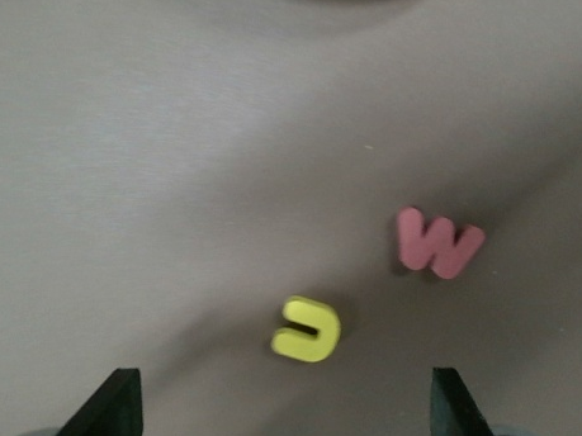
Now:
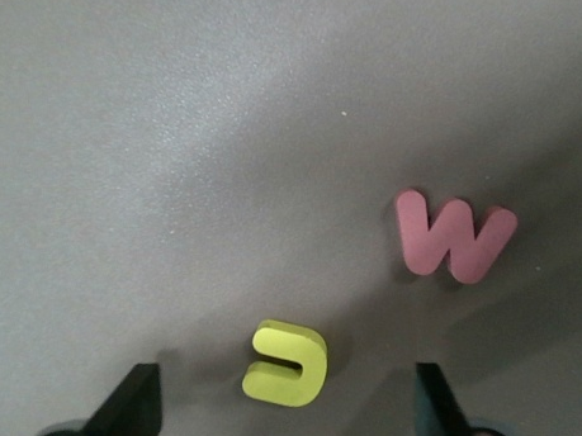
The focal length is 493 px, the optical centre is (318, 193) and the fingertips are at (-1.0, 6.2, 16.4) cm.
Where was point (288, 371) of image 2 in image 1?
[308, 335]
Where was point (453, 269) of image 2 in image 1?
[436, 267]
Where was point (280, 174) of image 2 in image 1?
[295, 187]
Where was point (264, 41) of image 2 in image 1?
[283, 91]
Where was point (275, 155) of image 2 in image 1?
[290, 173]
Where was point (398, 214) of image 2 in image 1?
[400, 224]
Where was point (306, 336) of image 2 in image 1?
[324, 309]
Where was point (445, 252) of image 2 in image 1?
[432, 255]
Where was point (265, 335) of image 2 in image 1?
[293, 306]
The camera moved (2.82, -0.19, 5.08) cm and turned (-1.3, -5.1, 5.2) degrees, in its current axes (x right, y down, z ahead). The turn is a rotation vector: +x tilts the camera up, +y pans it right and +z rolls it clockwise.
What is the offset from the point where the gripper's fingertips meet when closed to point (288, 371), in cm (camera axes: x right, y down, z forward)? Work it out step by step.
In image 1: (308, 335)
Lens distortion: small
Without the rotation = (308, 335) rotated by (1.3, 5.1, -5.2) degrees = (364, 322)
Disparity in x = 364 - 288 = 76 px
Pixels from centre = 364 - 318 = 46 px
Depth = (focal length * move right - pixels from centre * move ahead) / disparity = (493 * 2.82 - 46 * 5.08) / 76 = (1390.26 - 233.68) / 76 = 1156.58 / 76 = 15.2 cm
Right of the camera = (x - centre x) * depth / focal length = (288 - 318) * 15.2 / 493 = -0.9 cm
Down from the camera = (y - centre y) * depth / focal length = (371 - 193) * 15.2 / 493 = 5.5 cm
From the fingertips = (right, down, depth) - fingertips = (-0.9, 5.5, 15.2) - (-1.0, 6.2, 16.4) = (0.1, -0.7, -1.2) cm
Would closing now pinch that exact spot? yes
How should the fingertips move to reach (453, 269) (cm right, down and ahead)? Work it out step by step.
In image 1: (436, 267)
Lens distortion: small
Without the rotation = (436, 267) rotated by (1.3, 5.1, -5.2) degrees = (489, 244)
Disparity in x = 489 - 453 = 36 px
Pixels from centre = 489 - 318 = 171 px
Depth = (focal length * move right - pixels from centre * move ahead) / disparity = (493 * 2.82 - 171 * 5.08) / 36 = (1390.26 - 868.68) / 36 = 521.58 / 36 = 14.5 cm
Right of the camera = (x - centre x) * depth / focal length = (453 - 318) * 14.5 / 493 = 4.0 cm
Down from the camera = (y - centre y) * depth / focal length = (269 - 193) * 14.5 / 493 = 2.2 cm
From the fingertips = (right, down, depth) - fingertips = (4.0, 2.2, 14.5) - (-1.0, 6.2, 16.4) = (5.0, -4.0, -1.9) cm
Would closing now pinch that exact spot? no
